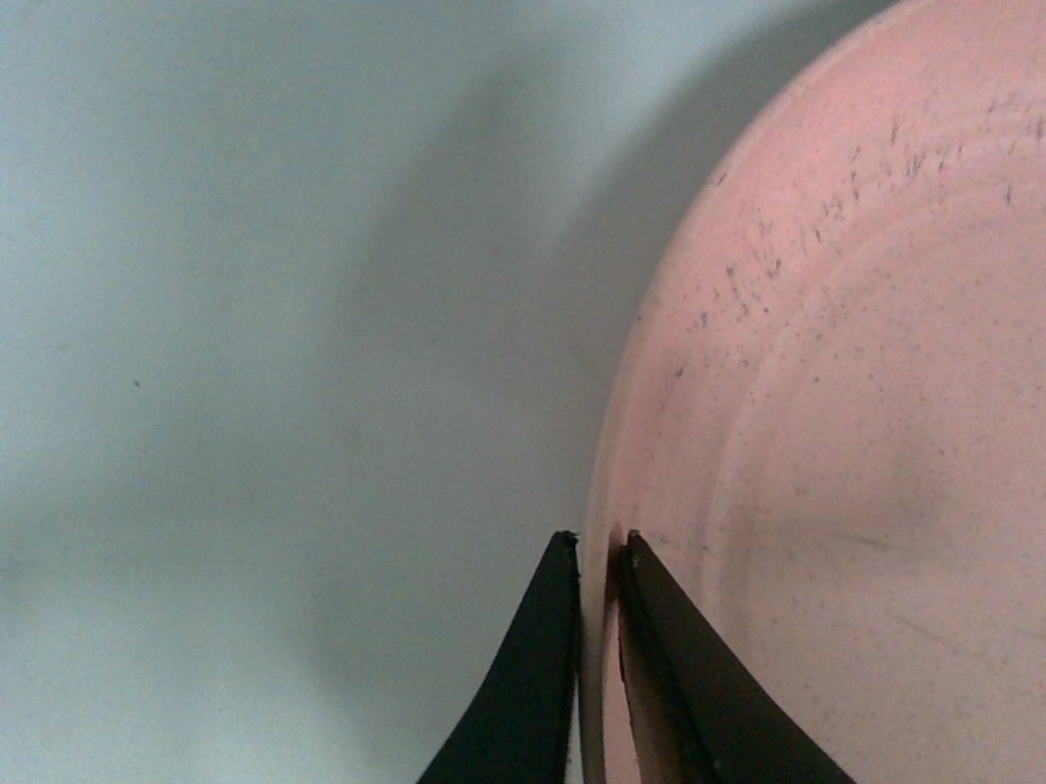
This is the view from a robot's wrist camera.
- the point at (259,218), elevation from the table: 0 inches.
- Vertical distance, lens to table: 4 inches.
